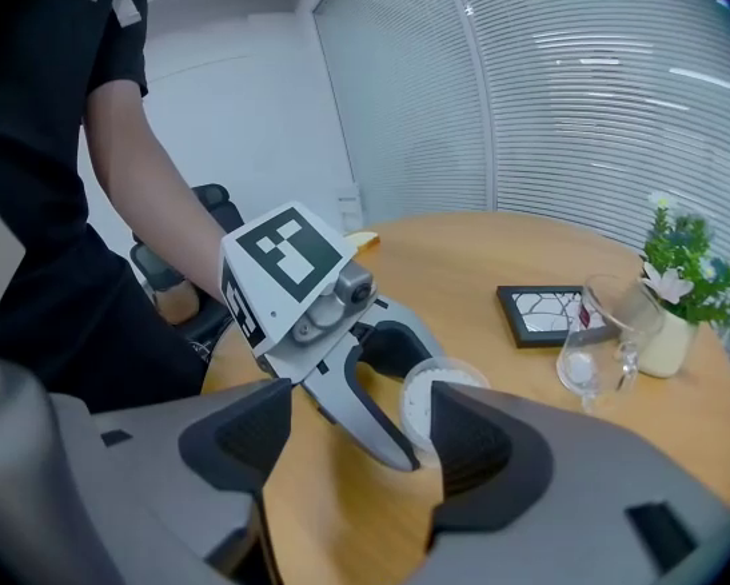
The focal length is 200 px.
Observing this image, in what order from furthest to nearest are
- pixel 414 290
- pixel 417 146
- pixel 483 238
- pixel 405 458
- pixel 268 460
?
pixel 417 146, pixel 483 238, pixel 414 290, pixel 405 458, pixel 268 460

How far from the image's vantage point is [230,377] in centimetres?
24.9

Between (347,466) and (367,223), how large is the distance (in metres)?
1.697

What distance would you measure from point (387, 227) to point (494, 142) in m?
0.604

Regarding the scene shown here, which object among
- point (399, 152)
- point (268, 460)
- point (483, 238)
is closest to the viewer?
point (268, 460)

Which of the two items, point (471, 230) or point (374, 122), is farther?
point (374, 122)

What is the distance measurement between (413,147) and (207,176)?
1.337 meters

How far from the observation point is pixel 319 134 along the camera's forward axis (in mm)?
1270

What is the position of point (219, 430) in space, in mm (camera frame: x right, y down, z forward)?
(-39, 38, 41)

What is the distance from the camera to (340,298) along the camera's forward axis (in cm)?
14.1

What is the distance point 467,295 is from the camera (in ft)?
1.000

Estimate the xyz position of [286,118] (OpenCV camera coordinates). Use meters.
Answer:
(-0.559, -1.248, 1.109)

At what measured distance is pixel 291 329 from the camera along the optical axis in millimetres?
123

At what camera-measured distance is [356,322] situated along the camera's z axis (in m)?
0.156

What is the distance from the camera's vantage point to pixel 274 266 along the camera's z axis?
0.362 ft

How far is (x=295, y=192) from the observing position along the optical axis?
1398mm

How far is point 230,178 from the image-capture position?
1.118 m

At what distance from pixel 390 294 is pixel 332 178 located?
149.0 centimetres

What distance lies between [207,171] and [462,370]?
167.8 cm

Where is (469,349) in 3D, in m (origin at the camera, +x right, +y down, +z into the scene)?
(0.125, 0.069, 0.224)

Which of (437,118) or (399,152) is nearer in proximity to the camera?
(437,118)

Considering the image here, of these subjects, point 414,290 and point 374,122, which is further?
point 374,122

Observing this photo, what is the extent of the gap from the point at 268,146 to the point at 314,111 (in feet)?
1.444
